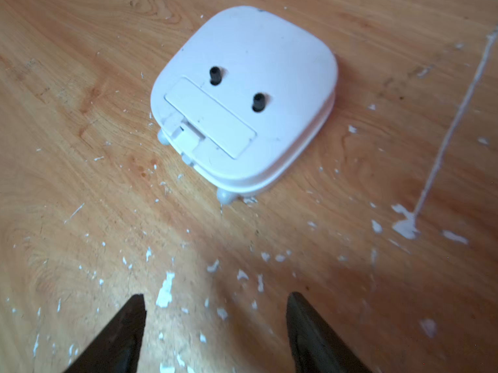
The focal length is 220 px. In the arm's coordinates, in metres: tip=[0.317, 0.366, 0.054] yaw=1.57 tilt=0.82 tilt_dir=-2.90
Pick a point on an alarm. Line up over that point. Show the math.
Alarm: pixel (244, 98)
Spot straight below the gripper: (233, 294)
Offset right in the picture ≈ 0.015 m
Offset up in the picture ≈ 0.095 m
Picture right, in the arm's axes = (cos(yaw), sin(yaw)) = (cos(1.57), sin(1.57)) = (0.001, 1.000)
Picture up, in the arm's axes = (-sin(yaw), cos(yaw)) = (-1.000, 0.001)
Move = offset right × picture right + offset up × picture up = 0.015 × (0.001, 1.000) + 0.095 × (-1.000, 0.001) = (-0.095, 0.015) m
Target = tip + move = (0.317, 0.366) + (-0.095, 0.015) = (0.222, 0.381) m
Length of the move = √((-0.095)² + 0.015²) = 0.096 m
Lined up to begin with (within 0.02 m)? 0.096 ≥ 0.02, so no
